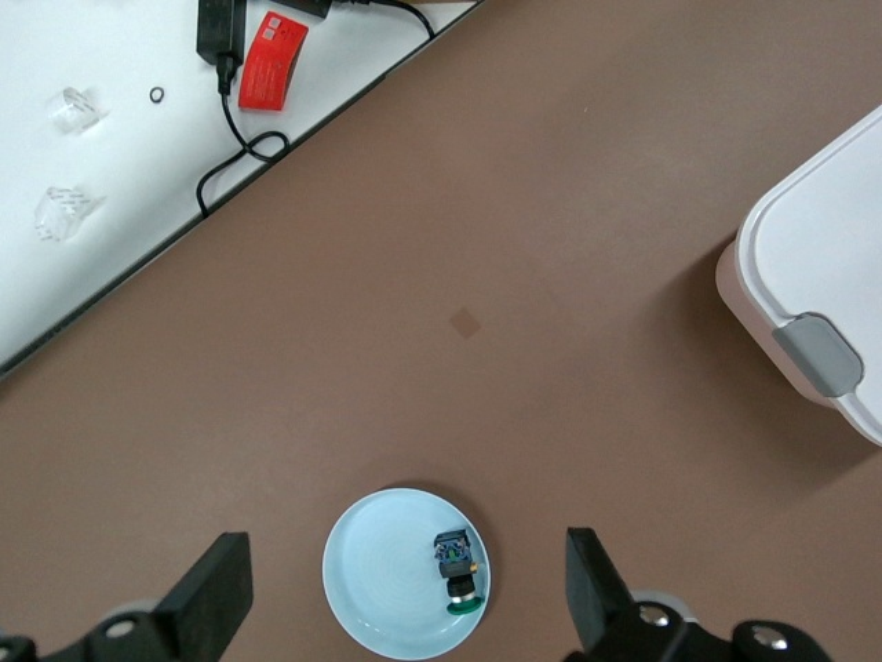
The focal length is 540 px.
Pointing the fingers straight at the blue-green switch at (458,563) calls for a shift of 2.3 cm right and 20.9 cm down.
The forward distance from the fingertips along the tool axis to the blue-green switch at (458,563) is 37.7 cm.
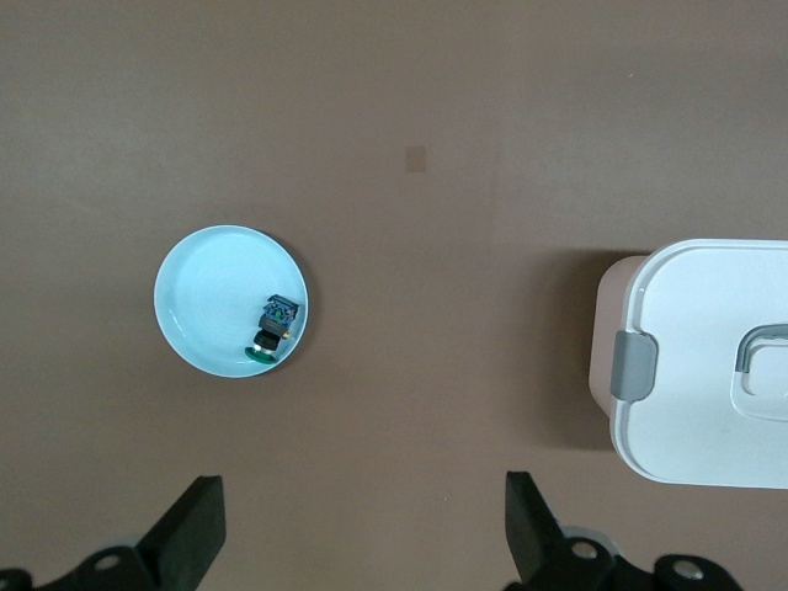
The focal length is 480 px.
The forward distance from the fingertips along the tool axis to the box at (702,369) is 27.3 cm.
